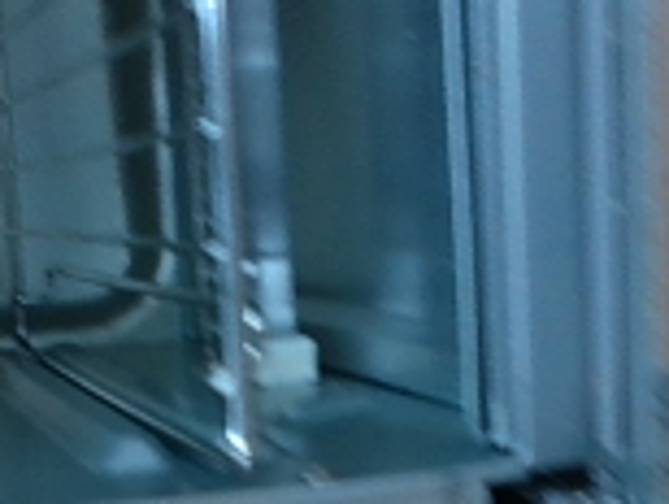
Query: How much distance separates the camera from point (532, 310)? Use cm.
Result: Around 22.1 centimetres.
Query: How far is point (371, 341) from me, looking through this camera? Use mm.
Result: 306 millimetres or so.
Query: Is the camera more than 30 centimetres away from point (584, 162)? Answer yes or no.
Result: no
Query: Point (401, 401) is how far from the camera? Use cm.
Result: It's 28.4 centimetres away.
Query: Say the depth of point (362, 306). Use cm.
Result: Roughly 30.6 centimetres.
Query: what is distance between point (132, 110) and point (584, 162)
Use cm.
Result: About 23.3 centimetres, straight-line.
